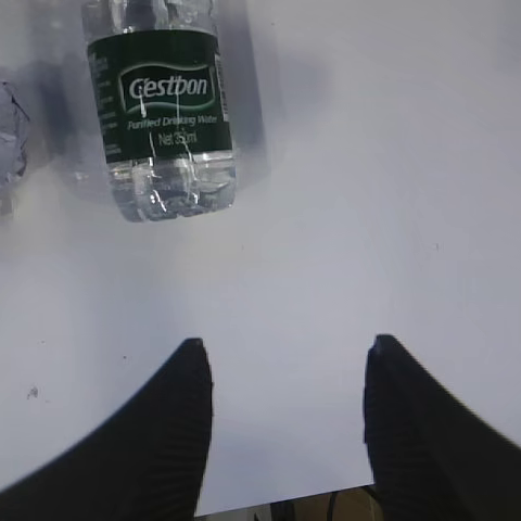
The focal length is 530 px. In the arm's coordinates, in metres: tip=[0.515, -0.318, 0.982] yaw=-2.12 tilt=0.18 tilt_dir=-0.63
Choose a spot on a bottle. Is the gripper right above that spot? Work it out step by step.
Bottle: pixel (154, 60)
Where the gripper would land: (274, 204)
Offset right in the picture ≈ -0.052 m
Offset up in the picture ≈ 0.073 m
Picture right, in the arm's axes = (cos(yaw), sin(yaw)) = (cos(-2.12), sin(-2.12)) = (-0.522, -0.853)
Picture up, in the arm's axes = (-sin(yaw), cos(yaw)) = (0.853, -0.522)
Move = offset right × picture right + offset up × picture up = -0.052 × (-0.522, -0.853) + 0.073 × (0.853, -0.522) = (0.089, 0.006) m
Goal = tip + move = (0.515, -0.318) + (0.089, 0.006) = (0.604, -0.312) m
Length of the move = √(0.089² + 0.006²) = 0.089 m
Lined up (within 0.02 m)? 0.089 ≥ 0.02, so no
